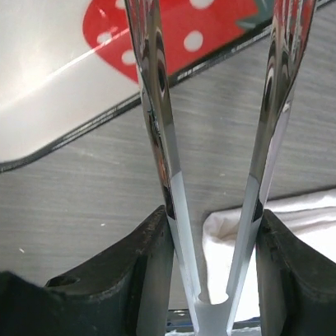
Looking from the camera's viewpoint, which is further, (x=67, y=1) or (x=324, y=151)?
(x=324, y=151)

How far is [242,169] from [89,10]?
12.9 centimetres

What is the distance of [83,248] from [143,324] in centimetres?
21.2

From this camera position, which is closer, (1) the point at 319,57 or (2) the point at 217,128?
(1) the point at 319,57

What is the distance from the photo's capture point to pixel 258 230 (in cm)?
11.5

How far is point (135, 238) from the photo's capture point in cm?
10.6

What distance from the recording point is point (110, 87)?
0.474 ft

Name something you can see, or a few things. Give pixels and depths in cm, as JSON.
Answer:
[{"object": "folded white cloth", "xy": [330, 225], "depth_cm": 25.1}, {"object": "white strawberry tray", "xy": [17, 68], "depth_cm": 14.5}]

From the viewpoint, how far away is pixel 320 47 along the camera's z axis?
0.479 ft

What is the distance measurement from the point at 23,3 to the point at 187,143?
99mm

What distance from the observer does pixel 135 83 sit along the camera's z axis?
14.0 cm

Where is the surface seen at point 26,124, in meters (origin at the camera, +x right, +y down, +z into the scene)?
(-0.059, -0.018, 0.161)

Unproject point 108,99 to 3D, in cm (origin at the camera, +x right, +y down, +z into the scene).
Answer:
(-2.3, -2.7, 14.6)

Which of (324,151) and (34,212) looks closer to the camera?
(324,151)

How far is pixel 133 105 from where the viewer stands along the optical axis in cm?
14.6

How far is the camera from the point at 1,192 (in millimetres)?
218

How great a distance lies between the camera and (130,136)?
186 mm

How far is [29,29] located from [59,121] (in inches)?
1.49
